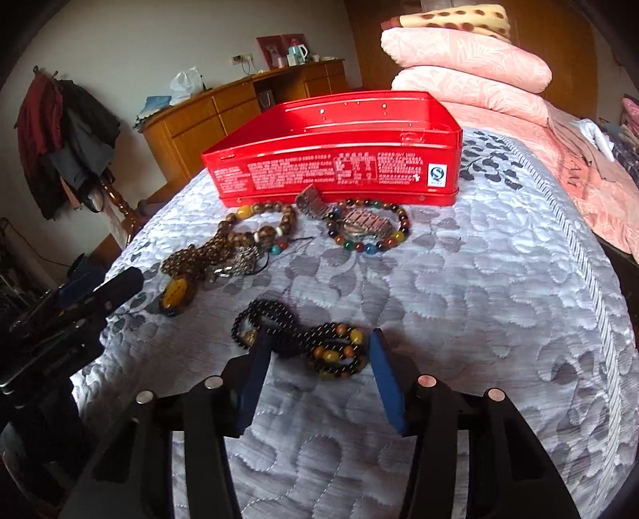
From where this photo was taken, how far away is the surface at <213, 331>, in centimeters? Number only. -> 15
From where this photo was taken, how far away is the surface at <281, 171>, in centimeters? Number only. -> 20
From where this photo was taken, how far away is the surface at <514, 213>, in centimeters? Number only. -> 16
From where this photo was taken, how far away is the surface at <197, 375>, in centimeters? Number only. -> 13
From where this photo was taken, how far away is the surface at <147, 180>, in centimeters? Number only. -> 144
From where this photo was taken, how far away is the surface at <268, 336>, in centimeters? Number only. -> 11
